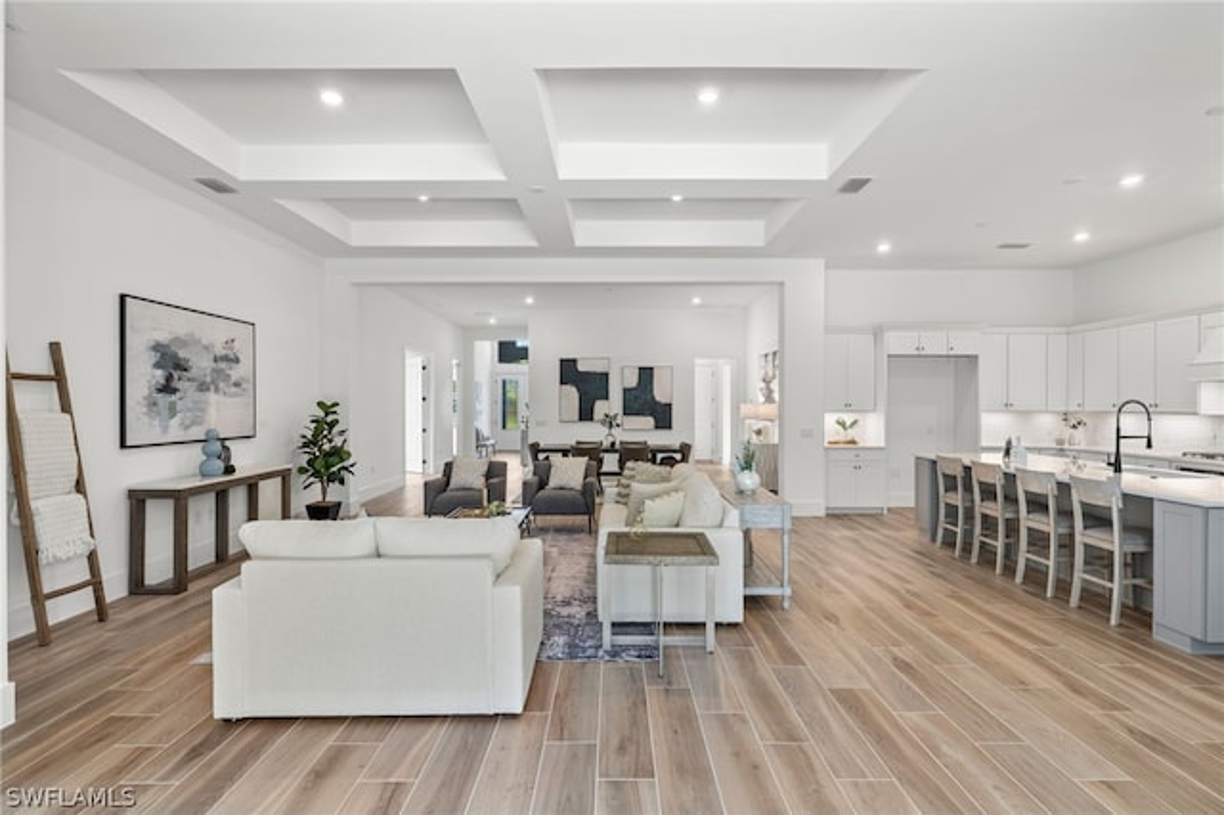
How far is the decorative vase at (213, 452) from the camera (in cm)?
499.6
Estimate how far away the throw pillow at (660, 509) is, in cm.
394.1
